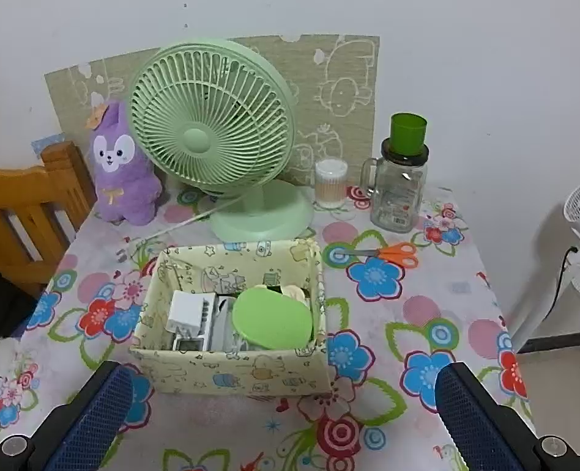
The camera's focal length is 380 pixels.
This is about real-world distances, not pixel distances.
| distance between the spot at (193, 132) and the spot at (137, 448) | 36.5cm |
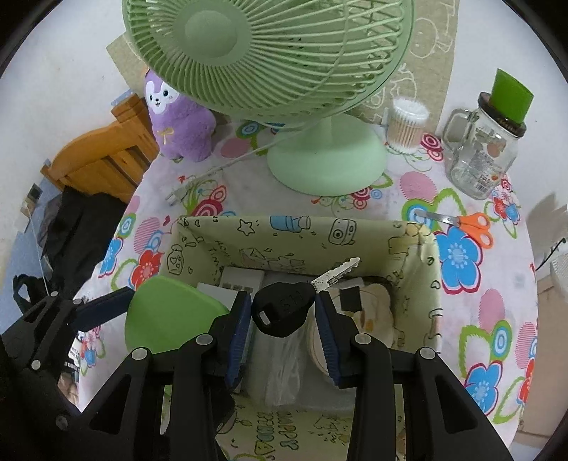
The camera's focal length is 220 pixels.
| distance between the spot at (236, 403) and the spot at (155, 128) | 40.0cm |
